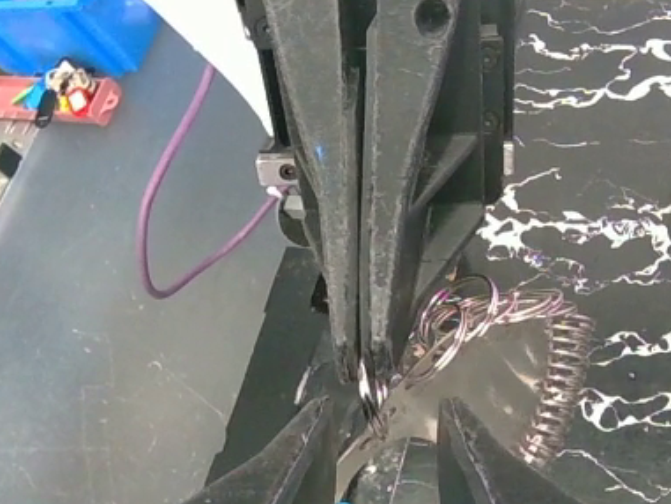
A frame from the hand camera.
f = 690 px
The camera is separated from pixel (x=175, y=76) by 79.9 cm.
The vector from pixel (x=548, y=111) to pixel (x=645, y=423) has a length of 28.1 cm.
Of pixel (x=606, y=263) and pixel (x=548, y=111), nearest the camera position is pixel (x=606, y=263).
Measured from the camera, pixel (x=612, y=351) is 47.8 cm away.
